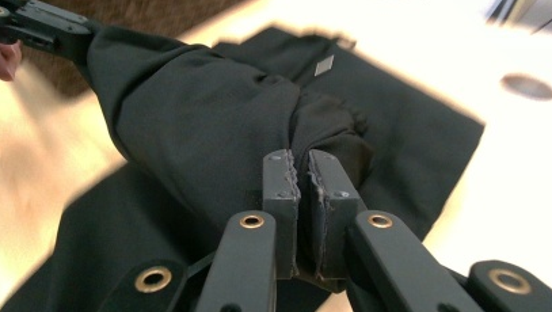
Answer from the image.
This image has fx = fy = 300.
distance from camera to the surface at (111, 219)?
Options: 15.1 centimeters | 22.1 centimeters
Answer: 22.1 centimeters
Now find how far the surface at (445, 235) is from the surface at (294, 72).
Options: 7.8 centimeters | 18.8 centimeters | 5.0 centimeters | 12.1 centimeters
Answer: 18.8 centimeters
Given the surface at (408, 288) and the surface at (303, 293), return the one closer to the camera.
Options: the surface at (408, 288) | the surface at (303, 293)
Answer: the surface at (408, 288)
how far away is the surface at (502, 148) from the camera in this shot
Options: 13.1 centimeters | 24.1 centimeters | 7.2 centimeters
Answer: 24.1 centimeters
